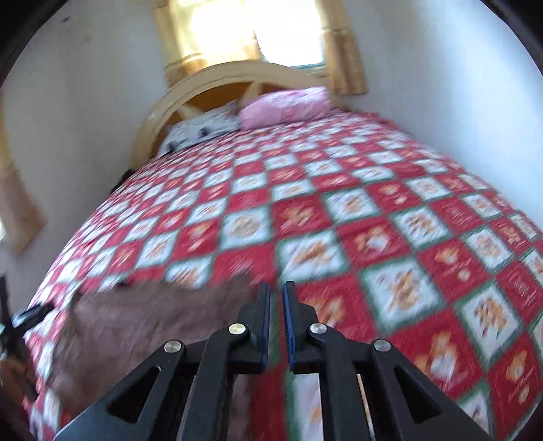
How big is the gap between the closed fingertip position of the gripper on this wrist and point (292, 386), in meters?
0.097

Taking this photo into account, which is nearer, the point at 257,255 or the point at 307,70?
the point at 257,255

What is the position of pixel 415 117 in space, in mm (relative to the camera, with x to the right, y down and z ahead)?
(1234, -1010, 1289)

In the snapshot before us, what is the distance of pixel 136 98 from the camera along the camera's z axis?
1191 mm

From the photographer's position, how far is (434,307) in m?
0.165

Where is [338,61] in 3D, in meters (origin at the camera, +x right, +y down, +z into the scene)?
(0.470, -1.257, 1.081)

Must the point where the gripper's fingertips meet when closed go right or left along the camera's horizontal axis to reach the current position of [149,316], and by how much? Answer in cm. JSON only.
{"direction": "left", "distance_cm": 16.9}

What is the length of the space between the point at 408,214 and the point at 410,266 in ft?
0.380

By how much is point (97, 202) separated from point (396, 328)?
224.3cm

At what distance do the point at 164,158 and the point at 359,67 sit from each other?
1.576 m

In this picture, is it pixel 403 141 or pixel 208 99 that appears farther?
pixel 208 99

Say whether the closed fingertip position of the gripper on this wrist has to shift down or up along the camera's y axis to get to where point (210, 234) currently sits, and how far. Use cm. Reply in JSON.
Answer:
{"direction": "up", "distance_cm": 3.6}

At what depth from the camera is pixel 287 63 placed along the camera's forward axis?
122.6cm

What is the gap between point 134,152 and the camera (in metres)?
1.430

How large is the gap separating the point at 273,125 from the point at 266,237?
3.174ft

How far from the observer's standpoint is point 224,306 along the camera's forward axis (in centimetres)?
21.4

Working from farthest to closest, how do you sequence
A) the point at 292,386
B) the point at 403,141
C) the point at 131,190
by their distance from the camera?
the point at 131,190 → the point at 403,141 → the point at 292,386

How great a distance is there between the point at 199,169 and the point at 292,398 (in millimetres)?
739

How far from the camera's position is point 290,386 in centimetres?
14.5

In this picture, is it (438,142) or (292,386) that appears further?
(438,142)

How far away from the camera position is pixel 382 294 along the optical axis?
201 mm

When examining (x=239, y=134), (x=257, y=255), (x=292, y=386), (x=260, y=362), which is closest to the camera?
(x=260, y=362)

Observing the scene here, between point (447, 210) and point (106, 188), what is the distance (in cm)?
242.5

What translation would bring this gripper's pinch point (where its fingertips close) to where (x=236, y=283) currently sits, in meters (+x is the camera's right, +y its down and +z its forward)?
(-0.049, 0.027, 0.128)

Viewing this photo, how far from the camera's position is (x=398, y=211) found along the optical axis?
0.303 m

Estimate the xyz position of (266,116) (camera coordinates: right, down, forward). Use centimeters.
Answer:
(-3.8, -67.0, 105.6)

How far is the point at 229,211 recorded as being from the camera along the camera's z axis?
0.409 metres
